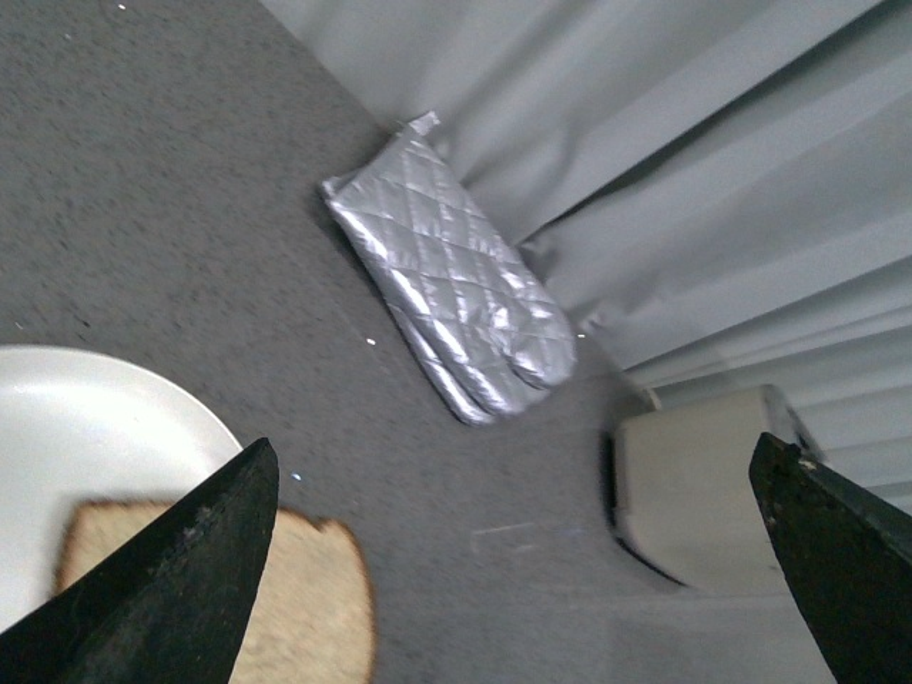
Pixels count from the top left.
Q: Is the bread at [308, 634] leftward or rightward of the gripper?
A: left
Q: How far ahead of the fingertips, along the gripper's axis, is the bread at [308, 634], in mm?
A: 85 millimetres
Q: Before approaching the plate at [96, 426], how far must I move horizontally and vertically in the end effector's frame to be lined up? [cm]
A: 17.0 centimetres to the left and 8.8 centimetres down
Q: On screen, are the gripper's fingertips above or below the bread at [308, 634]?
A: above
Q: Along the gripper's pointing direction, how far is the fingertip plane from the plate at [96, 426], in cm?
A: 12.1 centimetres
